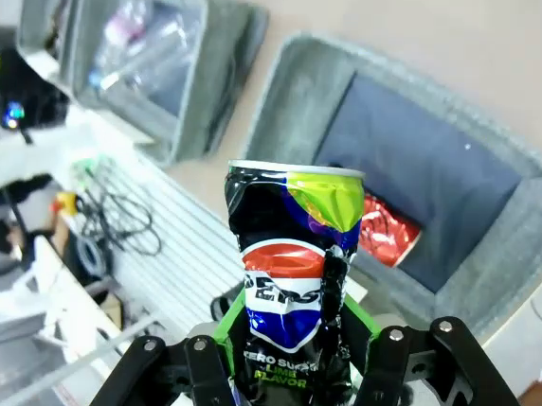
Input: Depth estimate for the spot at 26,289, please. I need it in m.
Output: 0.902 m.
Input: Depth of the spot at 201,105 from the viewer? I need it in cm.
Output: 38.3 cm.
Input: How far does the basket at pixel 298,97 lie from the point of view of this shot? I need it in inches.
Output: 13.4 in.
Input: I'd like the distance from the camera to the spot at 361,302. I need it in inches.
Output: 13.1 in.
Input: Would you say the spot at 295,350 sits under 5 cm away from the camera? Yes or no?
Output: No.
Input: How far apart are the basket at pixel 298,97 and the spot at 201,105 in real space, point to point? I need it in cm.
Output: 11.6 cm.
